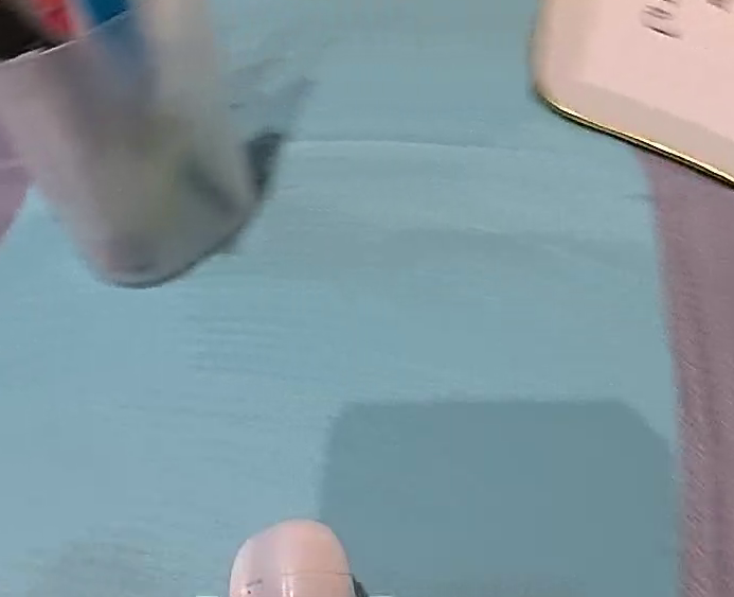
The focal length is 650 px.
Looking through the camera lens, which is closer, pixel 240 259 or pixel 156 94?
pixel 156 94

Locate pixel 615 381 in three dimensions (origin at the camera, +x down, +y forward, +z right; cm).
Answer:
(2.1, 18.2, 7.4)

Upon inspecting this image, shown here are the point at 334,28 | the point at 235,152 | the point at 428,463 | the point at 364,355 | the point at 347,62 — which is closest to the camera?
the point at 428,463

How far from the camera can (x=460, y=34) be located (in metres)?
0.320

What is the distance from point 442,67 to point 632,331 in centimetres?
16.3

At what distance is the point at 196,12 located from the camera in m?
0.176

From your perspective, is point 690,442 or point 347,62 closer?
point 690,442

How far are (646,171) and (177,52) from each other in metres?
0.178

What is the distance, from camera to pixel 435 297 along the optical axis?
0.672 feet

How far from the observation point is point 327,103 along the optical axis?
28.0cm

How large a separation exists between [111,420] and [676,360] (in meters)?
0.173

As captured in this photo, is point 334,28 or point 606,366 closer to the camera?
point 606,366

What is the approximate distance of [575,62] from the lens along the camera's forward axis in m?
0.253

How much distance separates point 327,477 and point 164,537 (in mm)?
46

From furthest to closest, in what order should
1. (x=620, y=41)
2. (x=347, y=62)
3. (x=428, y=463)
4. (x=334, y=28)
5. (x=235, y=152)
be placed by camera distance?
(x=334, y=28) > (x=347, y=62) > (x=620, y=41) > (x=235, y=152) > (x=428, y=463)

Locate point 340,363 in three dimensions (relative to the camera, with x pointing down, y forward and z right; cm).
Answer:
(1.9, 19.0, -0.8)

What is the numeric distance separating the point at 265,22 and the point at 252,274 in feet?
0.643

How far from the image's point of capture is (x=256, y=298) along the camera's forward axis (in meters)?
0.209

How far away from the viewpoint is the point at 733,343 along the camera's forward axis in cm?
19.0

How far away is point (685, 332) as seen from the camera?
0.193 meters

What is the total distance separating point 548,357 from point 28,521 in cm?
15.9

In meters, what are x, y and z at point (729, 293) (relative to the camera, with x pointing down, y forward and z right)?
(-0.008, 0.203, 0.125)

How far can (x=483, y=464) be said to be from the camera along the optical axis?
167mm
